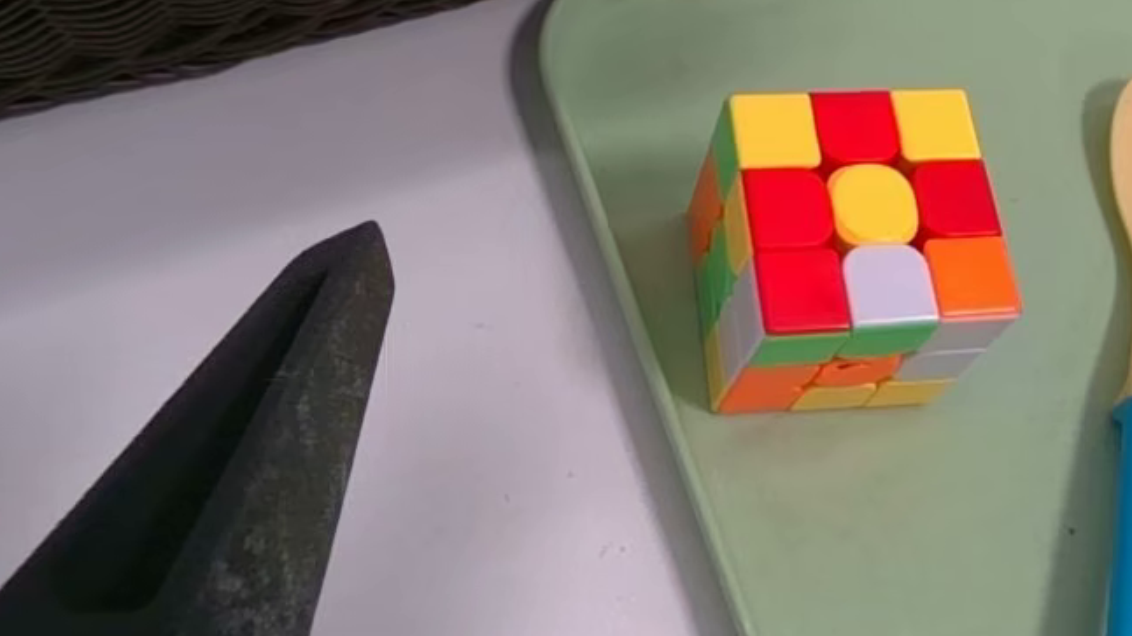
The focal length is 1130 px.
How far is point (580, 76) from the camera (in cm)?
30.0
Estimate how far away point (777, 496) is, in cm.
26.6
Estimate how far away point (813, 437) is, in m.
0.27
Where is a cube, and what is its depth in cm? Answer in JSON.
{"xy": [849, 244], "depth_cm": 23.1}
